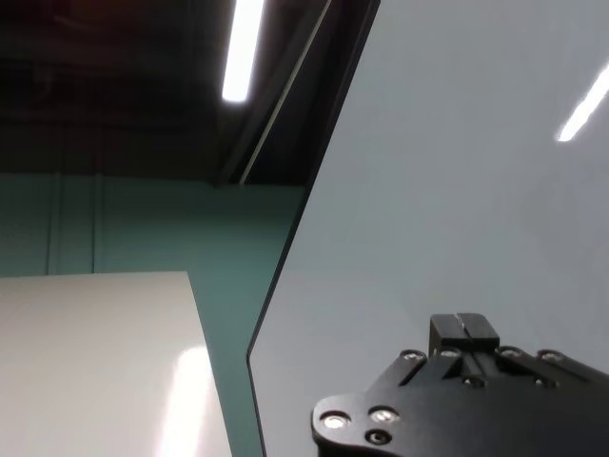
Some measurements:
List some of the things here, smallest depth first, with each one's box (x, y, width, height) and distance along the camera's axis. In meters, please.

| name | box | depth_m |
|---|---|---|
| white panel | [251, 0, 358, 457] | 0.441 |
| white panel | [0, 273, 230, 184] | 1.479 |
| fluorescent tube light | [223, 0, 42, 103] | 1.751 |

